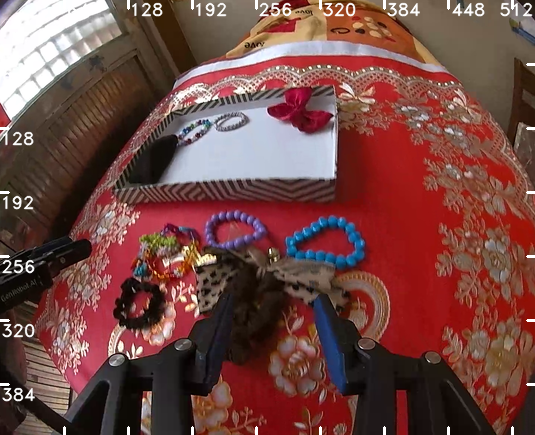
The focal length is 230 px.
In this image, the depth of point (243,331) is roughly 15.3 centimetres.
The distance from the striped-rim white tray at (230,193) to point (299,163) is 9.3 centimetres.
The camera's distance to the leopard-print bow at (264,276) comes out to 18.3 centimetres.
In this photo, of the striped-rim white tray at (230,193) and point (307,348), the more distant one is the striped-rim white tray at (230,193).
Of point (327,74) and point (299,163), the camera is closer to point (299,163).
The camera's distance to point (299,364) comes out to 15.0 centimetres.
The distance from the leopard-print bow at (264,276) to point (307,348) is 6.8 centimetres.
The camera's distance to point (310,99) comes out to 34.9 centimetres.
